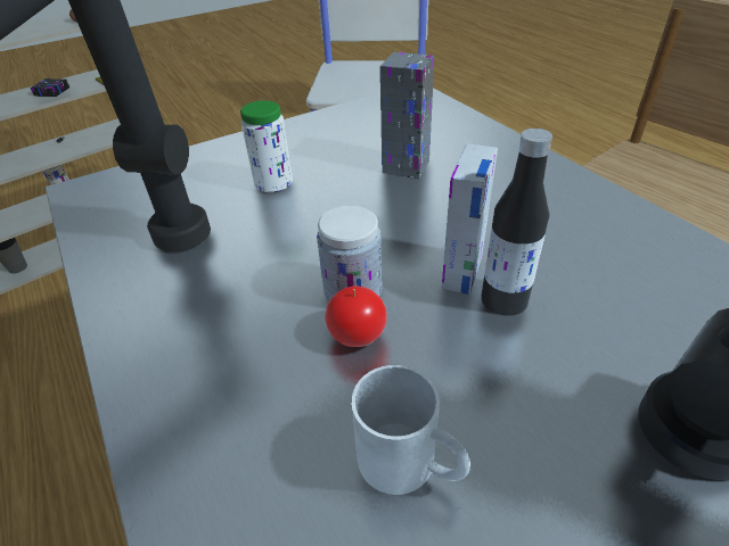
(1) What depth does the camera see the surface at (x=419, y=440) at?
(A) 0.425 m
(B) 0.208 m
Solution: (A)
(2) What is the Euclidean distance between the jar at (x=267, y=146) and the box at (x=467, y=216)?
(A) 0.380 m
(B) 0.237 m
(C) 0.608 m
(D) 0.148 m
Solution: (A)
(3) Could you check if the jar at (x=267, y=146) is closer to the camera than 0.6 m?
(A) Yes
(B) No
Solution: (B)
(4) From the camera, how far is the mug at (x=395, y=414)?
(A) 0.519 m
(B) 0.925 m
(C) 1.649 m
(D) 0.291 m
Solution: (A)
